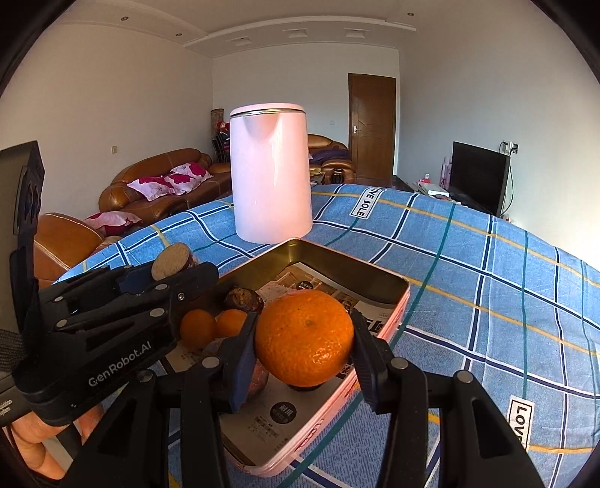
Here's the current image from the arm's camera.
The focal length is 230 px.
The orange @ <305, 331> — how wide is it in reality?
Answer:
Approx. 42 mm
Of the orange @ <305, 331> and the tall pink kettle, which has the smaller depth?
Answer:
The orange
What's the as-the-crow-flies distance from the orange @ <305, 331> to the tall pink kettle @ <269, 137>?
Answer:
Approx. 277 mm
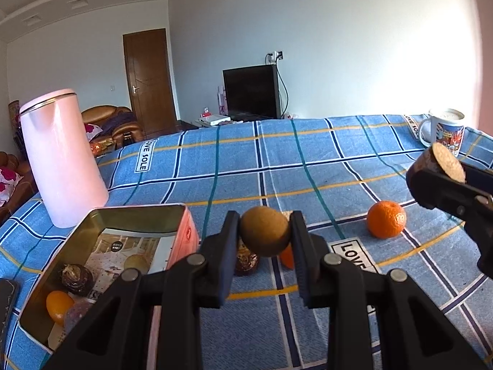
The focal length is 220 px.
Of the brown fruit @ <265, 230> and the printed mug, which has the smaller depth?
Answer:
The brown fruit
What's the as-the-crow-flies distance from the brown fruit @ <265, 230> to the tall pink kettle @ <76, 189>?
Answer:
Approx. 341 mm
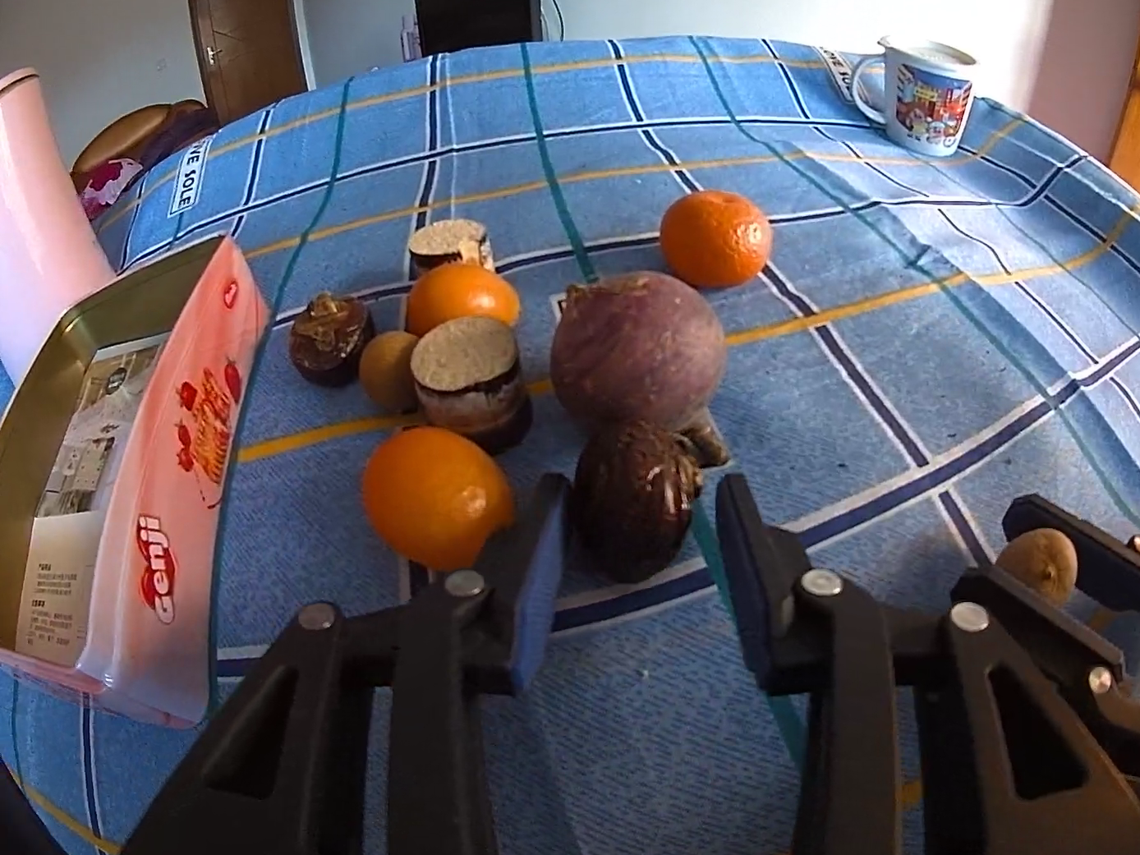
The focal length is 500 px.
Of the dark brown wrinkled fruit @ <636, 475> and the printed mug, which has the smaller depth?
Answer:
The dark brown wrinkled fruit
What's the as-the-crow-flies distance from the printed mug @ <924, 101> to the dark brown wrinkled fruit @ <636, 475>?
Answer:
Approx. 418 mm
